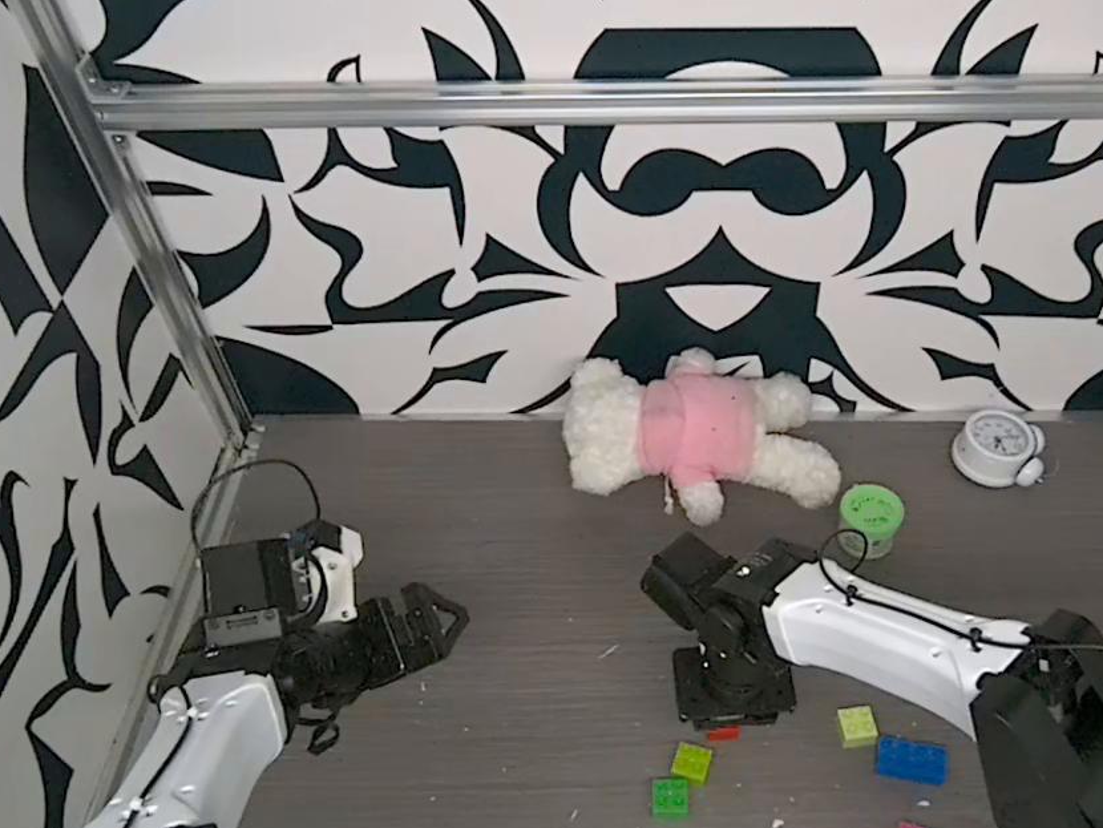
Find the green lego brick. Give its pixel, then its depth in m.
(671, 794), 0.909 m
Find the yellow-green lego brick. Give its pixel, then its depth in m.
(857, 724), 0.956 m
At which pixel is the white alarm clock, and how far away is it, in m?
(997, 445), 1.163 m
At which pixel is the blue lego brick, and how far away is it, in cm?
(930, 770), 92.8 cm
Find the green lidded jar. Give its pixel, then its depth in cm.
(873, 516), 107.7 cm
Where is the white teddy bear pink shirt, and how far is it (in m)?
(697, 427), 1.099 m
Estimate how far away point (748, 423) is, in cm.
110.8
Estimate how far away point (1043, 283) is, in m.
1.148
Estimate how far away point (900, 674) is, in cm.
62.1
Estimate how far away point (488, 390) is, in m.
1.238
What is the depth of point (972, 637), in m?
0.595
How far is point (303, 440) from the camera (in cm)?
121.3
